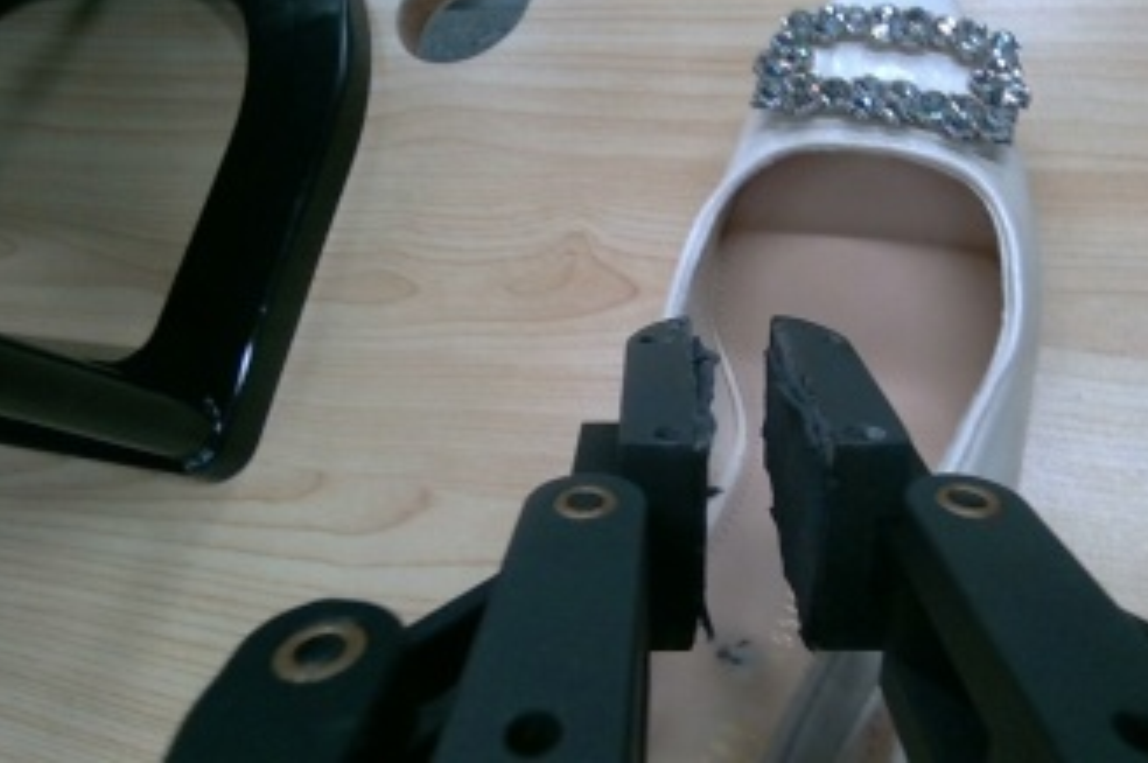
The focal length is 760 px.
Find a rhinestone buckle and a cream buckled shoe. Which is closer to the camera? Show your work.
Rhinestone buckle: pixel (974, 117), depth ~ 15.7 cm
Cream buckled shoe: pixel (859, 236), depth ~ 19.2 cm
Comparison: 15.7 < 19.2
Closer to the camera: rhinestone buckle
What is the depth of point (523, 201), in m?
0.226
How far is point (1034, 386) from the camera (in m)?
0.176
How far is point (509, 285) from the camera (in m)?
0.217
